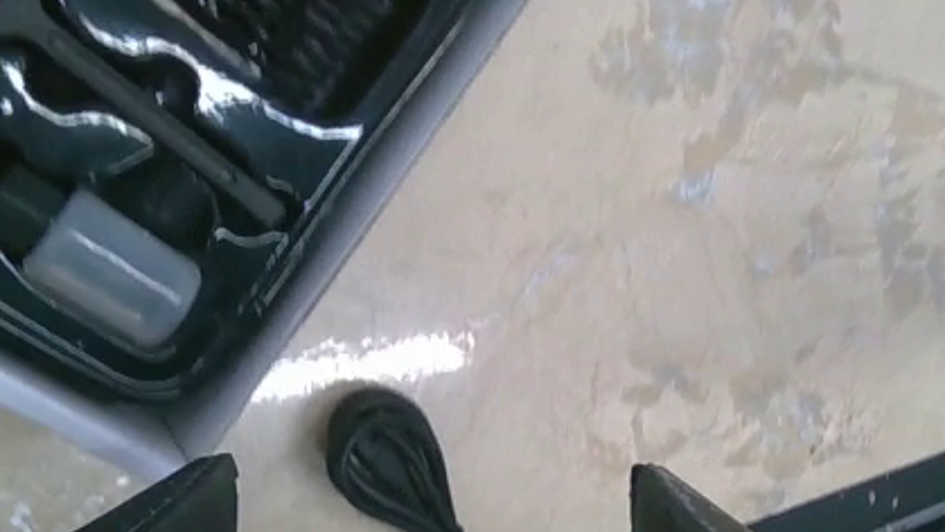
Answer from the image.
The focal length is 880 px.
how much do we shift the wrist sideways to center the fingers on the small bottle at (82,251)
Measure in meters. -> left: 0.071 meters
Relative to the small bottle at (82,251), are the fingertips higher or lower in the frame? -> lower
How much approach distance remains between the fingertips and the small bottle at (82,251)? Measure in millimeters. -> about 47 millimeters
